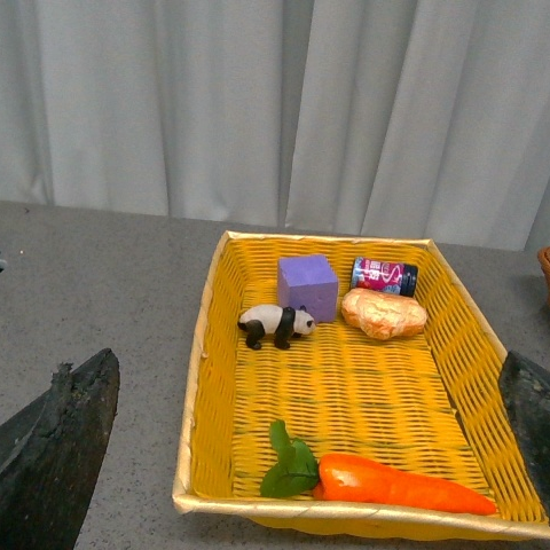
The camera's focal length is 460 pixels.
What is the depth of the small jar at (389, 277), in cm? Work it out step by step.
Real span ≈ 7.7 cm
Edge pixels: (352, 272), (416, 281)
Span in pixels = √((416 - 352)² + (281 - 272)²) = 65 px
Depth = focal length × real span / span in pixels = 460 × 7.7 / 65 = 54.5 cm
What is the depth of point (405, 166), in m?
0.67
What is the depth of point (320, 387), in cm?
45.8
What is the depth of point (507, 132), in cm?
64.1
